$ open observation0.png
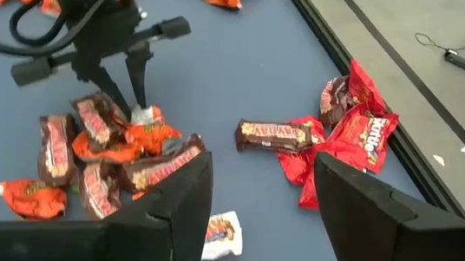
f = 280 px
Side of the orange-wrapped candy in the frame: left.
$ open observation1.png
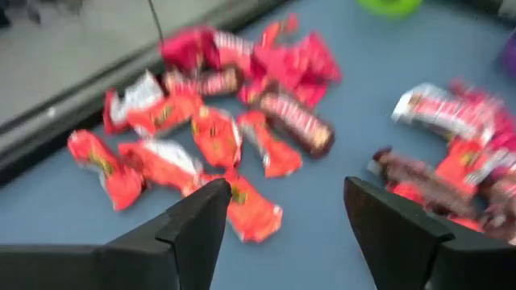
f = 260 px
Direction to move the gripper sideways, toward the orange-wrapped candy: left.
